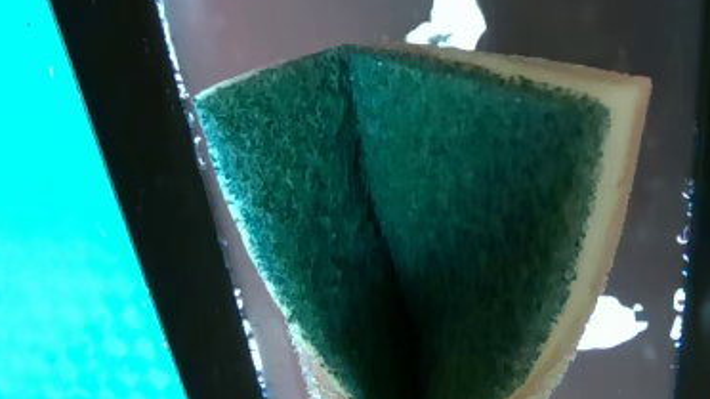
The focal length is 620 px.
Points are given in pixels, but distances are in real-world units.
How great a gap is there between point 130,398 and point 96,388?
0.065 ft

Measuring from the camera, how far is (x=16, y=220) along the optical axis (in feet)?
0.943

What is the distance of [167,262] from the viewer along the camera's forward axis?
0.224m

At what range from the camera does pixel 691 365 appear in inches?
7.90

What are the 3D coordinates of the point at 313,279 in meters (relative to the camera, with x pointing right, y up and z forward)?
(-0.005, -0.011, 0.086)

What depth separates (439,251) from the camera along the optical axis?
85mm

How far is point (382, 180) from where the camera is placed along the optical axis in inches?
3.48

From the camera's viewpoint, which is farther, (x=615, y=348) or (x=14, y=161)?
(x=14, y=161)

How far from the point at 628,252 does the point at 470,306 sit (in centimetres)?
13.5

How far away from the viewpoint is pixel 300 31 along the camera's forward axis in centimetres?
20.2

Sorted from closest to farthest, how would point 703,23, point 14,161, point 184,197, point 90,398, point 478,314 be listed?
point 478,314, point 703,23, point 184,197, point 14,161, point 90,398

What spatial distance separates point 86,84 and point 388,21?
0.302ft

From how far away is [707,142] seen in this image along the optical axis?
171 millimetres

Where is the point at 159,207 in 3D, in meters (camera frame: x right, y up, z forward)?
(-0.066, -0.003, 0.220)

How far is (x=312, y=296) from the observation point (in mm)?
86

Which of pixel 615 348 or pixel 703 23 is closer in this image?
pixel 703 23

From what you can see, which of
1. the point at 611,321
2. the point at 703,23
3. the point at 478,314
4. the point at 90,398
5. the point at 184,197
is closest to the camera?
the point at 478,314

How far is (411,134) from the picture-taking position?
86mm

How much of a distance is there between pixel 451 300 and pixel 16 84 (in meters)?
0.230

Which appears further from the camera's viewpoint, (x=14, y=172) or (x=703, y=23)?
(x=14, y=172)

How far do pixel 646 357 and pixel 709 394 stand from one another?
0.028 metres

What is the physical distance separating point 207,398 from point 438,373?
0.607 ft

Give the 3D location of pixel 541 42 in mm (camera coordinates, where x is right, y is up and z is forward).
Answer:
(55, 46, 178)
